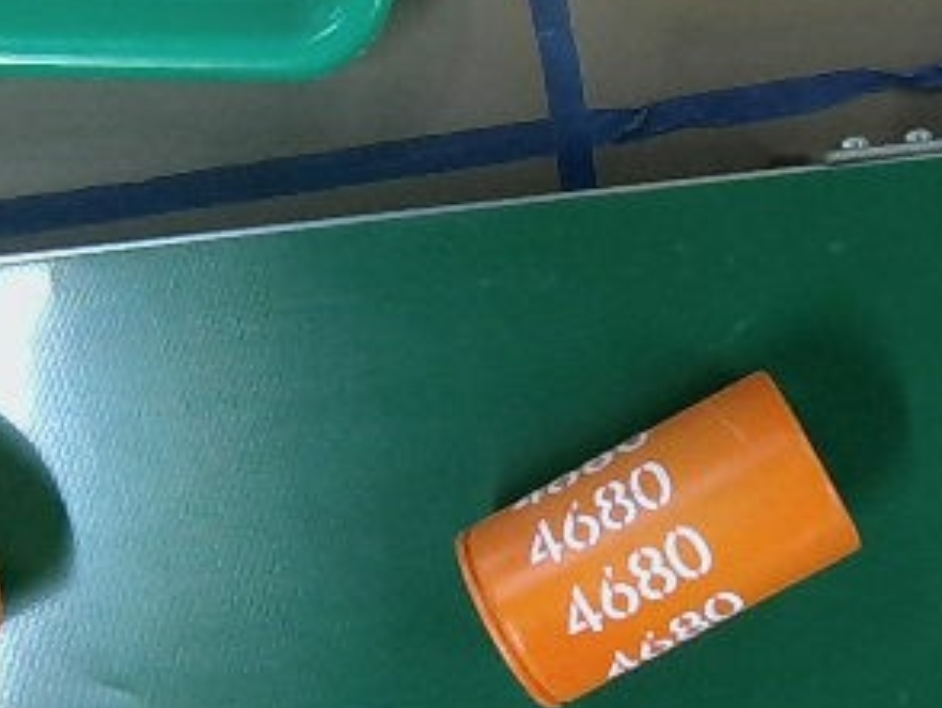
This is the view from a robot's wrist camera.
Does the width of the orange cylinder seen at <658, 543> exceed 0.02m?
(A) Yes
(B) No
(A) Yes
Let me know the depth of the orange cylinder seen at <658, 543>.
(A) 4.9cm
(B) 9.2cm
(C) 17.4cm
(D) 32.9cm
(D) 32.9cm
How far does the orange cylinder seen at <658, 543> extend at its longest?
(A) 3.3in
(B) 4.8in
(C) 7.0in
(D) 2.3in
(A) 3.3in
